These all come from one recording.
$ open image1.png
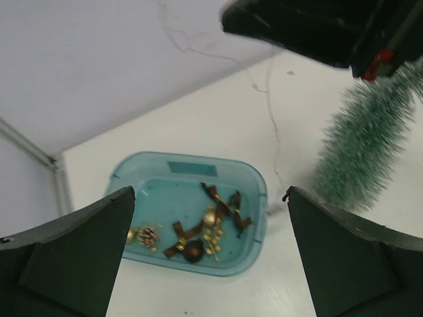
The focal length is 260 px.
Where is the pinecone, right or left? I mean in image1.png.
Left.
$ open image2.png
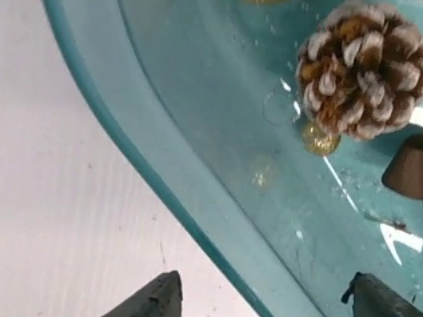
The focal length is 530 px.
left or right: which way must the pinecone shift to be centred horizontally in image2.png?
Left.
